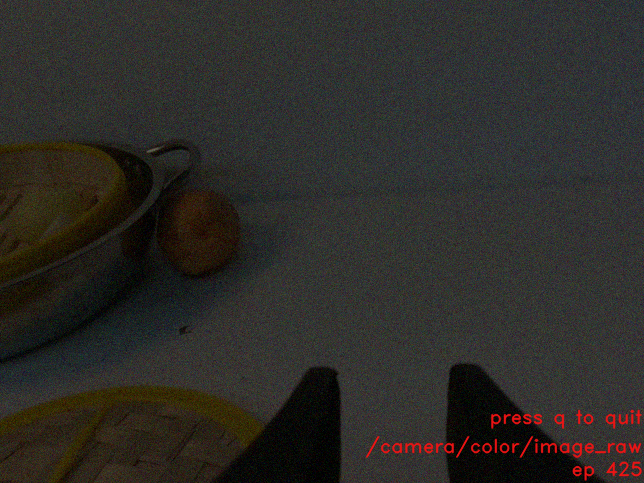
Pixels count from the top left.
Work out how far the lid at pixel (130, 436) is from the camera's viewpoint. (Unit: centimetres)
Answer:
31.8cm.
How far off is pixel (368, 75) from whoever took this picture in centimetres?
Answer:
54.7cm.
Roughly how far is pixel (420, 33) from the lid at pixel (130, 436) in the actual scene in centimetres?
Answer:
38.9cm.
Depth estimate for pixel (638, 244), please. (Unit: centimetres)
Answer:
46.9cm.
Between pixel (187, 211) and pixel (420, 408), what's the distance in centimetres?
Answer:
23.7cm.
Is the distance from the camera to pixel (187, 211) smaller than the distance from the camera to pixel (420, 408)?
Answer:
No.
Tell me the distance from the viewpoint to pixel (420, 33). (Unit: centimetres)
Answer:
52.2cm.
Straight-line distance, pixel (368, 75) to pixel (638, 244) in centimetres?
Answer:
27.1cm.
